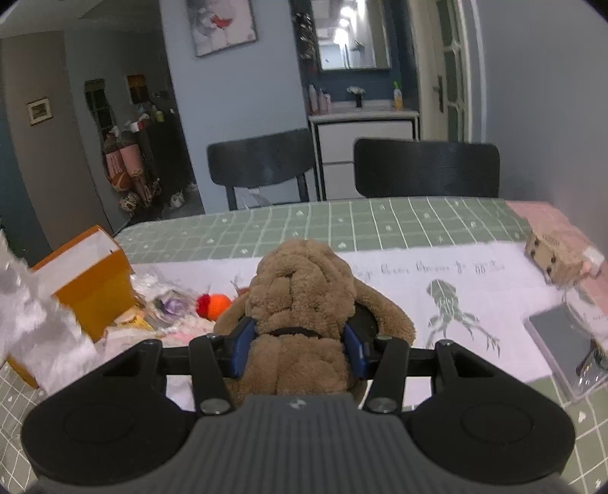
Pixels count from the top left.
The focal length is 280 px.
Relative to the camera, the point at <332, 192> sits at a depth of 2.080 m.
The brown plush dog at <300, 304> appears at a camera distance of 0.119 m.
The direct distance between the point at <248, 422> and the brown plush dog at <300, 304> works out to 0.071 m.
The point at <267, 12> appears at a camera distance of 1.304 m.
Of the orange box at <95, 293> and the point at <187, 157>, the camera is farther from the point at <187, 157>.
